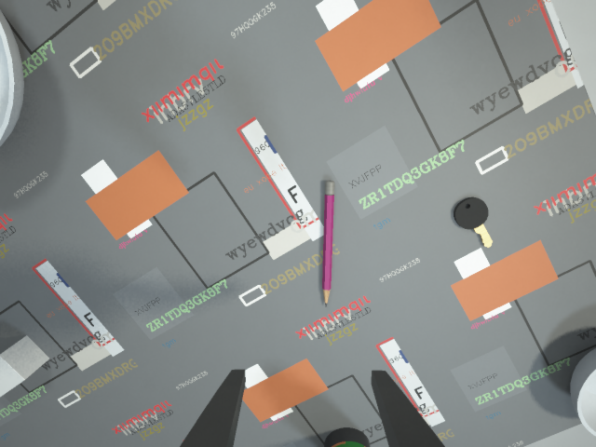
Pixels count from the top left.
(1) What's the camera's distance to the block at pixel (20,363)? Report lengths in centimetres. Roughly is fine. Leave out the unit.
Solution: 29
(2) How far from the camera would you say the pencil at pixel (328,238) is? Report lengths in centimetres. Roughly is fine. Leave out the unit.
Solution: 26
(3) Give me the depth of the key at pixel (473,217). Report lengths in centimetres. Roughly is fine. Leave out the unit.
Solution: 26
(4) How much distance separates the camera from point (567,231)? Report lengths in centimetres. Roughly is fine. Leave out the unit.
Solution: 26
(5) How far apart are the block at pixel (20,363) and the pencil at pixel (328,238) in real space, point to point? Report lengths in centimetres. Roughly is fine. Leave out the unit.
Solution: 29
(6) Estimate depth: point (506,70). Report lengths in centimetres. Roughly is fine. Leave out the unit.
Solution: 23
(7) the depth at point (572,150)? Report lengths in centimetres. Roughly is fine. Leave out the unit.
Solution: 24
